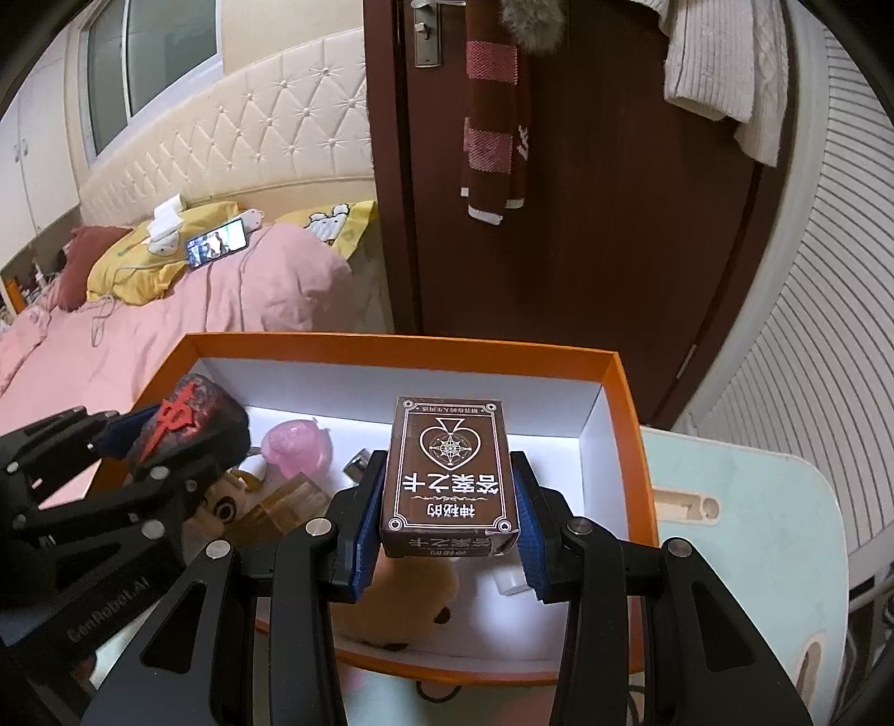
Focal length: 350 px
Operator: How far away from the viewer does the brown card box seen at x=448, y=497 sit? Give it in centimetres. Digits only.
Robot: 9.8
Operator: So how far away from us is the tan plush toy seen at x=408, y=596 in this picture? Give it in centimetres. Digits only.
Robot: 10.8
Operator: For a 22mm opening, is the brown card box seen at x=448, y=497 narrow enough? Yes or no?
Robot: No.
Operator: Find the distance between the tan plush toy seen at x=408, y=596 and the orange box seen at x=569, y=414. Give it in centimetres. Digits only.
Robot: 11.5
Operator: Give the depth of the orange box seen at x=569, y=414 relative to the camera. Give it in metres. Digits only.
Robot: 0.168
